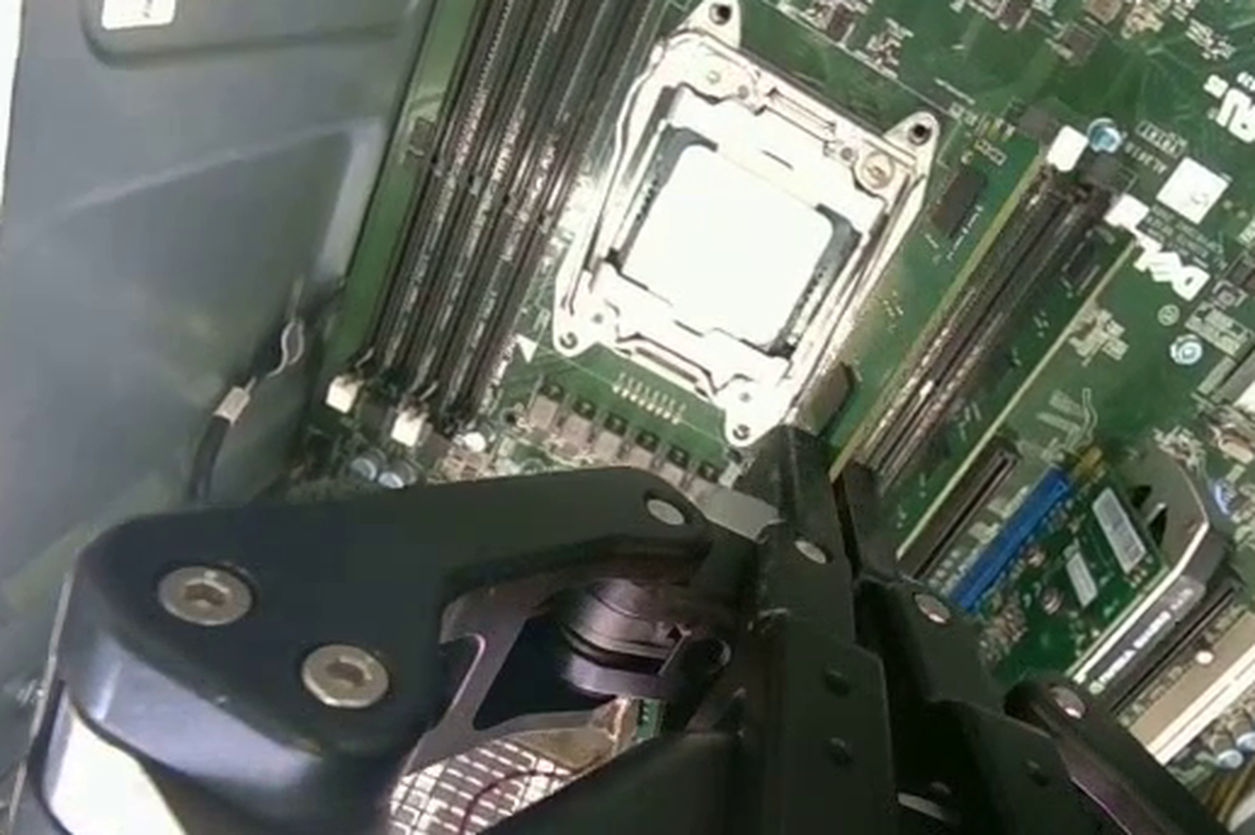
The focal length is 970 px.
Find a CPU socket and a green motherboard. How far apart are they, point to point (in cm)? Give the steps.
CPU socket: at (751, 214), depth ≈ 24.4 cm
Green motherboard: at (1122, 392), depth ≈ 26.6 cm
Gap across the image ≈ 11.1 cm
Depth gap = 26.6 − 24.4 = 2.2 cm
Total distance = √(gap across the image² + depth gap²) = √(11.1² + 2.2²) = 11.3 cm
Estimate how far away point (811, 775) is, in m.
0.082
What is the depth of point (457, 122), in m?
0.244
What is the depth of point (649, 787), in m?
0.082
